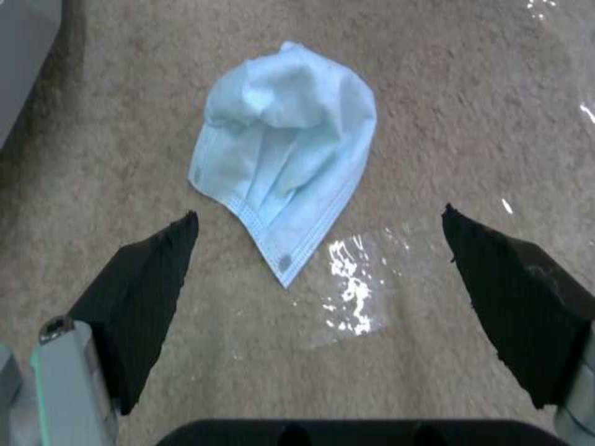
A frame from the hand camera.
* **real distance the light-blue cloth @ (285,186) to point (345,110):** 4.6 cm
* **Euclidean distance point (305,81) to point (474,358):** 14.1 cm
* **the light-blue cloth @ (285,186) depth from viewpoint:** 17.6 cm
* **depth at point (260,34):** 22.4 cm
